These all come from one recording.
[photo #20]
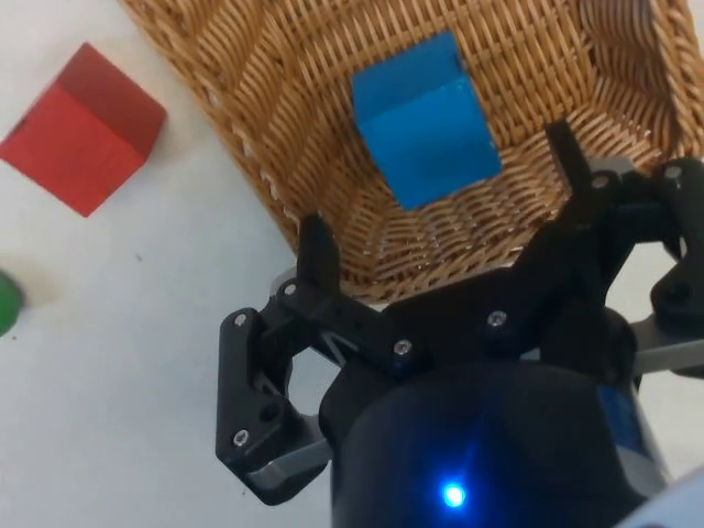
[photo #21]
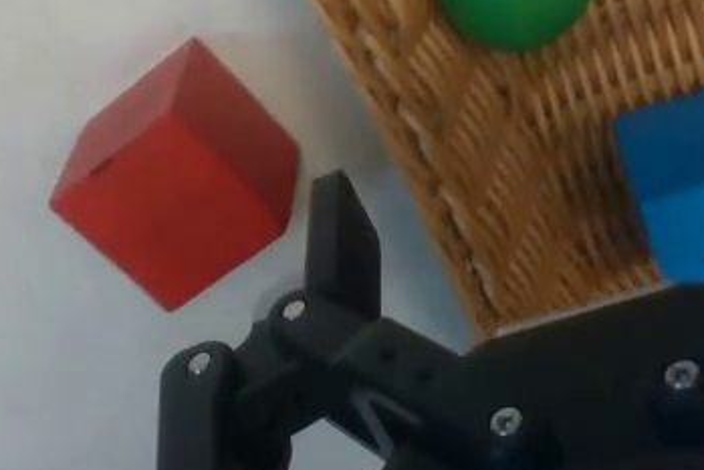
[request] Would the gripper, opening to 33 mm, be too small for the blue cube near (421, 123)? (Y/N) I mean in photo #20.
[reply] Y
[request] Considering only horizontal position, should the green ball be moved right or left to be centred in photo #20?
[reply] right
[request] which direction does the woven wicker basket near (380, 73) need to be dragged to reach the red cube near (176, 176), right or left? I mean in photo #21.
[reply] left
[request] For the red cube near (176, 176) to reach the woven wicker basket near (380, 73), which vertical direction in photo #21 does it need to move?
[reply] up
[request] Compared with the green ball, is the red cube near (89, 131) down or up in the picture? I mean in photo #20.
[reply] up
